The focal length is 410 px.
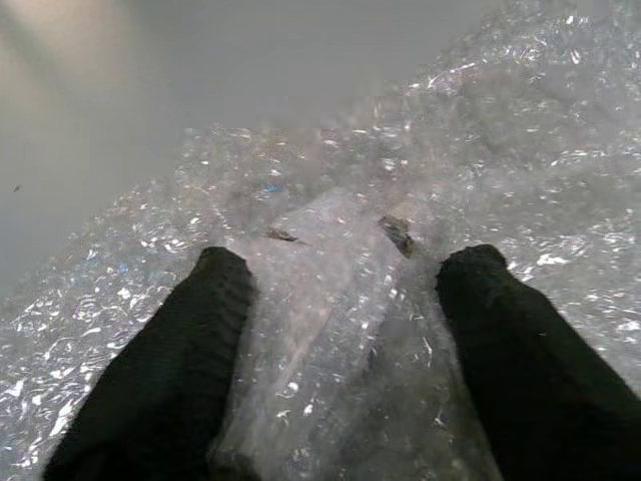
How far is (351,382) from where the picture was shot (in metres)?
0.080

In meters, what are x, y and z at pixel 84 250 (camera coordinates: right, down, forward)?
(-0.067, 0.004, 0.115)

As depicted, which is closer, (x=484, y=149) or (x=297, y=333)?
(x=297, y=333)

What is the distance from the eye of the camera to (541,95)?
0.118 meters

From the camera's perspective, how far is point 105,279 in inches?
4.26

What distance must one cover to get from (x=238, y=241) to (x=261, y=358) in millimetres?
40

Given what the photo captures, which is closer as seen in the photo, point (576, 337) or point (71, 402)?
point (576, 337)

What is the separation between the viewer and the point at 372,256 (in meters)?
0.089

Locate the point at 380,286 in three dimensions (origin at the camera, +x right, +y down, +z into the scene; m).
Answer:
(0.013, 0.011, 0.088)

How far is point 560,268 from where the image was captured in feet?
0.335

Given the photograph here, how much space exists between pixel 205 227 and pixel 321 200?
3.4 centimetres

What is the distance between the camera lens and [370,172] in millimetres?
128

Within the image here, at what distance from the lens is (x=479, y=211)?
0.112 m

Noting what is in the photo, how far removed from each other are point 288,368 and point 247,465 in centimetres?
1.8

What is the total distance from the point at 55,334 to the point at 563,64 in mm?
161

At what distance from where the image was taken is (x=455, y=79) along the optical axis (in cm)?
11.4

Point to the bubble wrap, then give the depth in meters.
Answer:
(521,130), 0.117 meters
